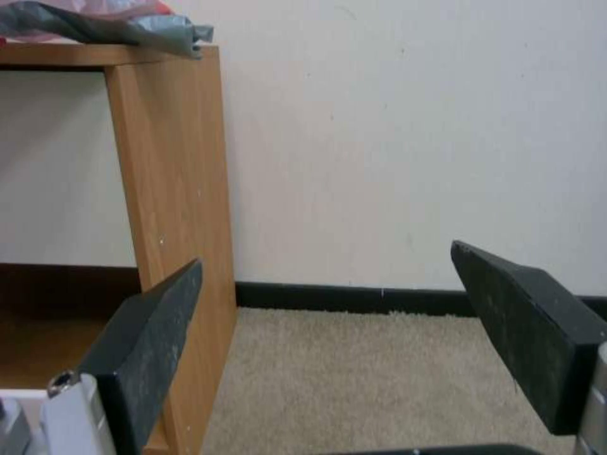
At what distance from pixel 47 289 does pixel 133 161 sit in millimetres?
535

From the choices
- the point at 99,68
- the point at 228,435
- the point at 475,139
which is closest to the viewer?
the point at 99,68

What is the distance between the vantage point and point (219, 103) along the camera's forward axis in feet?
1.948

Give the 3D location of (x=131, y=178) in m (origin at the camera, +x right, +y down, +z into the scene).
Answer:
(-0.177, -0.039, 0.317)

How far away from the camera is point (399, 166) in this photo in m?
0.700

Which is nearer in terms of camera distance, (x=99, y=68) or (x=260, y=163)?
(x=99, y=68)

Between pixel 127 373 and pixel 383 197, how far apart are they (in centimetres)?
69.2

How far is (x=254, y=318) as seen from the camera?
755 mm

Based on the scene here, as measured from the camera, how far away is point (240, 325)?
0.736 metres

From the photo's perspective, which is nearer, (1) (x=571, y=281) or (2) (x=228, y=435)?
(2) (x=228, y=435)

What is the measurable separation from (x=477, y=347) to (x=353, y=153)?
1.450 feet

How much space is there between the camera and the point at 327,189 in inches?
28.24

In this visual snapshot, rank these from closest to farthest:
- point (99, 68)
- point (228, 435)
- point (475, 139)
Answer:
1. point (99, 68)
2. point (228, 435)
3. point (475, 139)

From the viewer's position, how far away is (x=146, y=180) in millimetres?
334

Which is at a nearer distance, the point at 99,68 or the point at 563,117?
the point at 99,68

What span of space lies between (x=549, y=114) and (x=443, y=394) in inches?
20.03

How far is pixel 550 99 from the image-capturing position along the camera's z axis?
0.653 meters

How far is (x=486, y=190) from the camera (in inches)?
28.29

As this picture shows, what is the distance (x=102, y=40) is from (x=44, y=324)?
1.676 ft

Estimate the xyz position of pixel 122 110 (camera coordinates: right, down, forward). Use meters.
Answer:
(-0.174, -0.086, 0.296)

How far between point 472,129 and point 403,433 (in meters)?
0.496

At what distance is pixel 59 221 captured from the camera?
0.338m

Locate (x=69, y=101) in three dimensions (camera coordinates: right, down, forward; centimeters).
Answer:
(-22.1, -9.1, 29.2)
